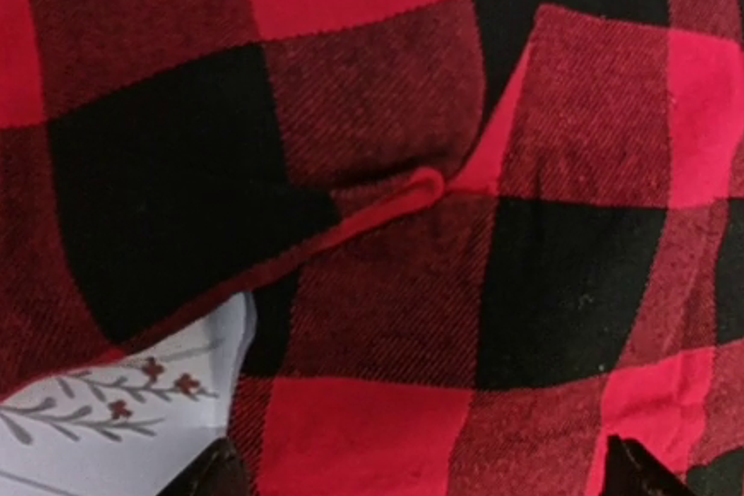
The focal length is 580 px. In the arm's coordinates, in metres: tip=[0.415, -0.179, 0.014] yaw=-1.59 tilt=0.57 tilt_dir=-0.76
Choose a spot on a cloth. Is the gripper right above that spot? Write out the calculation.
Cloth: pixel (565, 115)
Where the gripper would land: (400, 442)
Offset right in the picture ≈ 0.037 m
Offset up in the picture ≈ 0.063 m
Picture right, in the arm's axes = (cos(yaw), sin(yaw)) = (cos(-1.59), sin(-1.59)) = (-0.019, -1.000)
Picture up, in the arm's axes = (-sin(yaw), cos(yaw)) = (1.000, -0.019)
Move = offset right × picture right + offset up × picture up = 0.037 × (-0.019, -1.000) + 0.063 × (1.000, -0.019) = (0.062, -0.038) m
Target = tip + move = (0.415, -0.179) + (0.062, -0.038) = (0.477, -0.217) m
Distance to move = √(0.062² + (-0.038)²) = 0.073 m
Lined up (within 0.02 m)? 0.073 ≥ 0.02, so no
